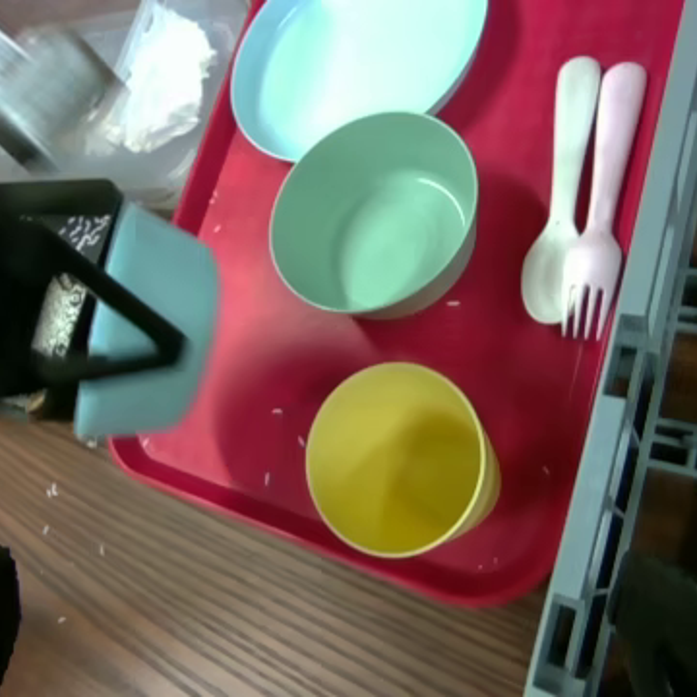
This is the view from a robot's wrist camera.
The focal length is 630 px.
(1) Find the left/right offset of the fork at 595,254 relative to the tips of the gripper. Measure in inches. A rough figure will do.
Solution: 5 in right, roughly.
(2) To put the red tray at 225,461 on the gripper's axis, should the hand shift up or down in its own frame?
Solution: You'd move down.
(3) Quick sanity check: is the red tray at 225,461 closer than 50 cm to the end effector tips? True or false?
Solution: true
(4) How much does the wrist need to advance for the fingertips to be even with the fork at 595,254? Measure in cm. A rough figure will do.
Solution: Approx. 22 cm.
